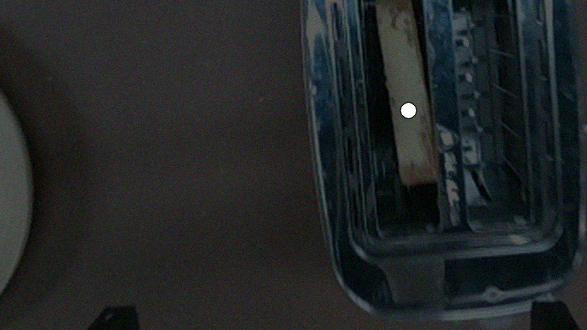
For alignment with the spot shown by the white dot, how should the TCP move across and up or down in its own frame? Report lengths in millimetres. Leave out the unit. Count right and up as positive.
[+28, +16]
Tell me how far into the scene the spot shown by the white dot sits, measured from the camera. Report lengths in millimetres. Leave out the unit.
366
